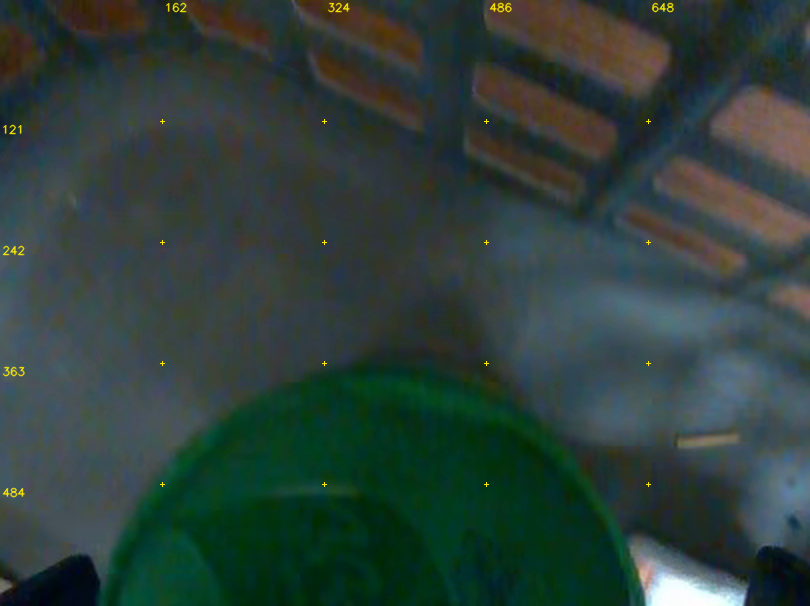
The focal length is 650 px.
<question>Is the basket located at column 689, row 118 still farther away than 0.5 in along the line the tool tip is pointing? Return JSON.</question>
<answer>{"value": true}</answer>
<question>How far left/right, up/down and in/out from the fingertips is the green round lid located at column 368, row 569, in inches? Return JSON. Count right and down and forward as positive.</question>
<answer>{"right_in": -0.2, "down_in": -0.8, "forward_in": -0.6}</answer>
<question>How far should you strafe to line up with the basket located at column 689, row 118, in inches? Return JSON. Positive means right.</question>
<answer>{"right_in": 1.4}</answer>
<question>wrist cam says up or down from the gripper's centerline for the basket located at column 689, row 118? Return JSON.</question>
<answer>{"value": "up"}</answer>
